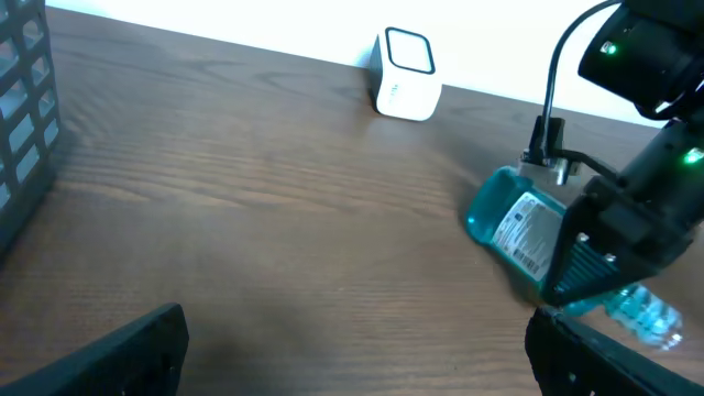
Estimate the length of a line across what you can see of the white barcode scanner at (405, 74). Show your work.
Real span ≈ 13.1 cm
Endpoints: (405, 31), (405, 118)
Apparent span = 118 - 31 = 87 px
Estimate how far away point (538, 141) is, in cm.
29.2
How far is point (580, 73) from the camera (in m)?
0.255
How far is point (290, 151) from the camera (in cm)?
38.0
